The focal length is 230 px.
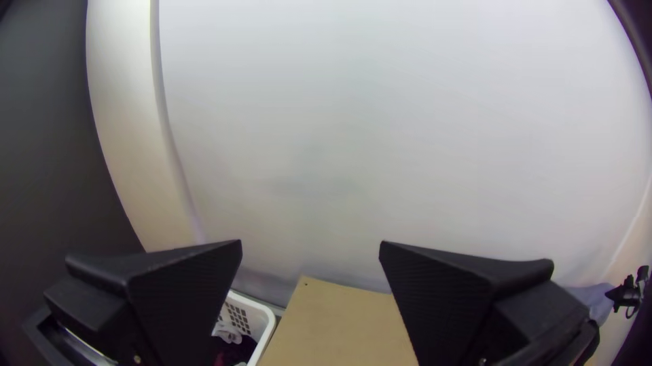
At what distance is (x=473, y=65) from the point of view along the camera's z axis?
1.058ft

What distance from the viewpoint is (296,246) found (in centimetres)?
68.2

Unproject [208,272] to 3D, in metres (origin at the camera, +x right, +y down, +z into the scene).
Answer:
(-0.036, 0.031, 0.075)

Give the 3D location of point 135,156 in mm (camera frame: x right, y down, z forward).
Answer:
(-656, -116, 701)

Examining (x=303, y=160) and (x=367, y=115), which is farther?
(x=303, y=160)

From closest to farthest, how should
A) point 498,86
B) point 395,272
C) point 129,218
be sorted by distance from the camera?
point 395,272 < point 498,86 < point 129,218

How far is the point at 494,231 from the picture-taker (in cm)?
47.2

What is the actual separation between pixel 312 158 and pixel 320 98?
0.14 meters

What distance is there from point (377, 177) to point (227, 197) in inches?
16.89

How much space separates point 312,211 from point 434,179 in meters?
0.31

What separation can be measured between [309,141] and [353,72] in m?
0.18

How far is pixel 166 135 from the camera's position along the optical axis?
61.2 cm

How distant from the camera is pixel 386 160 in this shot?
18.94 inches

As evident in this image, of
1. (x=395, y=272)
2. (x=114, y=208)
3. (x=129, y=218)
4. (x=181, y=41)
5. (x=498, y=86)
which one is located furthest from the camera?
(x=129, y=218)

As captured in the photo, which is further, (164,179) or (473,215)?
(164,179)

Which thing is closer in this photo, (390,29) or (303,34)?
(390,29)

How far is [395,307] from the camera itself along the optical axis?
1.804 ft

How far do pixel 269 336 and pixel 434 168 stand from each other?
55.7 cm

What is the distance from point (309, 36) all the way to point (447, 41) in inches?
10.61

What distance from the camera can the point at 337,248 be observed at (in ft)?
2.10

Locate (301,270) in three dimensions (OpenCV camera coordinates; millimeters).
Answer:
(-25, 273, 734)

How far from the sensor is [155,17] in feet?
1.40

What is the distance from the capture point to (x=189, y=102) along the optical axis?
540 mm
